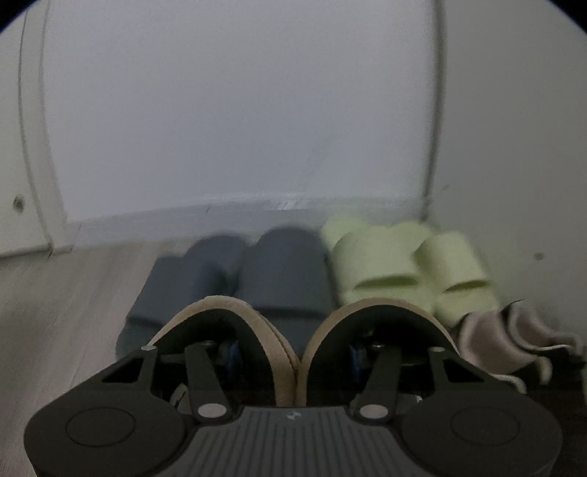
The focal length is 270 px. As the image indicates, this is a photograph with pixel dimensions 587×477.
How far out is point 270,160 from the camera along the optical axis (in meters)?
0.465

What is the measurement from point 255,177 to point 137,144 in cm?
23.9

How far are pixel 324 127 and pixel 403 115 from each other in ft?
0.510

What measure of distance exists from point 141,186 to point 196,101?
0.196 meters

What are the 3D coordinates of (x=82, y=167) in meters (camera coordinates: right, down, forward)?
(-0.443, -0.190, 0.407)

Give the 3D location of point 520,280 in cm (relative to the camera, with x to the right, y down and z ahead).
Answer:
(31.6, 2.9, 29.2)

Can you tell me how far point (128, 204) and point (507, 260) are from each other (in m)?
0.679

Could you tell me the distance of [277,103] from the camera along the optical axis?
412 mm

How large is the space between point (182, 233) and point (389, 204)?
402 millimetres

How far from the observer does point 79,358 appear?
0.699 feet

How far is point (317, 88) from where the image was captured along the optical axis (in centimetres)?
40.2

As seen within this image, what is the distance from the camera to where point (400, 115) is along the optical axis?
0.436m

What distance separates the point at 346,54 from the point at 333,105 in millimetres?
102

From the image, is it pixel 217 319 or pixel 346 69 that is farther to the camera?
pixel 346 69

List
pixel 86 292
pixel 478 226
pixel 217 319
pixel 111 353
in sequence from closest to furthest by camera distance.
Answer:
pixel 217 319, pixel 111 353, pixel 86 292, pixel 478 226

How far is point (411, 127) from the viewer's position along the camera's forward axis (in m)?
0.450

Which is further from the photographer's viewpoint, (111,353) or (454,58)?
(454,58)

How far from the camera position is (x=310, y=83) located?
397mm

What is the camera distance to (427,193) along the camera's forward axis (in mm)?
521

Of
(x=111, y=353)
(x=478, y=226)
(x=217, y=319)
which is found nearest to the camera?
(x=217, y=319)

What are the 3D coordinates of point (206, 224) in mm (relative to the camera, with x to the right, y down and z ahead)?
(-170, -65, 482)

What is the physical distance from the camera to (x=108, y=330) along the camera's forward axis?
0.255 meters

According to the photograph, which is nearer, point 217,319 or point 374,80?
point 217,319
